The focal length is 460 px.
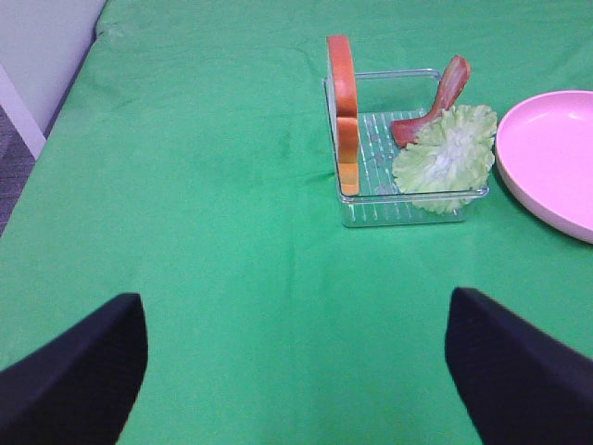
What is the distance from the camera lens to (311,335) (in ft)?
1.223

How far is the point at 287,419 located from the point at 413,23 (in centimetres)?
58.4

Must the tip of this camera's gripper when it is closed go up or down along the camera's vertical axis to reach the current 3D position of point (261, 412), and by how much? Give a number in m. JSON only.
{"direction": "down", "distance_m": 0.121}

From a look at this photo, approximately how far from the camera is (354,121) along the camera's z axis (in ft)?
1.252

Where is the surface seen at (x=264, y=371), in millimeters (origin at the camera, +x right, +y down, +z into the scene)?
(-23, 131, 355)

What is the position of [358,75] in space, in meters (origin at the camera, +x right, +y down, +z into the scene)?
(0.073, -0.145, 0.525)

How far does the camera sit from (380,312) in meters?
0.385

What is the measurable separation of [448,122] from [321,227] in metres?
0.173

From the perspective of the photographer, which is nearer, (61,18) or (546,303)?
(546,303)

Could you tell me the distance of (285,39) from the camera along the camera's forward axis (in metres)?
0.669

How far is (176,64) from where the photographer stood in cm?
63.4

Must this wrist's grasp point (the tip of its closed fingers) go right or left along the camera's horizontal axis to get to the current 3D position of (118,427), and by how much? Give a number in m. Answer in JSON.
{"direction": "left", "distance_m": 0.040}

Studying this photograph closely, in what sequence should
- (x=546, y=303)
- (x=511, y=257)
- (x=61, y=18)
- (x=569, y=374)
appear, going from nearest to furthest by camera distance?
(x=569, y=374) < (x=546, y=303) < (x=511, y=257) < (x=61, y=18)

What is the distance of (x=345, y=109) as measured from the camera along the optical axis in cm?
38.5

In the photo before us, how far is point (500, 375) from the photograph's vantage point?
0.095 meters

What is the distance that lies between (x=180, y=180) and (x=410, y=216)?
24.1 cm

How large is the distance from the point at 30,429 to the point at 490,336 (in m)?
0.087

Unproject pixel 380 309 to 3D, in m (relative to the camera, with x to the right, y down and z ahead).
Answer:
(0.072, 0.090, 0.387)

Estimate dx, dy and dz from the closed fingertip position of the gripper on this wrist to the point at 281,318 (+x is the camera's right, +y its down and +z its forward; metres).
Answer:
(-0.011, 0.066, 0.262)

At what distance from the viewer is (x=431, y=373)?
35.2 centimetres

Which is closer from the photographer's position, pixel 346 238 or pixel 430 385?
pixel 430 385

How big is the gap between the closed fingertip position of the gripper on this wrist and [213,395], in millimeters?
258

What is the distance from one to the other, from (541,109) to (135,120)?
47.2cm

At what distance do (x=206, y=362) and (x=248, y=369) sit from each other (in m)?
0.034

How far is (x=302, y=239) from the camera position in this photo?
435 mm

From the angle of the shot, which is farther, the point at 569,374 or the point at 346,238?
the point at 346,238

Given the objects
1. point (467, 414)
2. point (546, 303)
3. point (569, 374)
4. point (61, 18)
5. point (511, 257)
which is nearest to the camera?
point (569, 374)
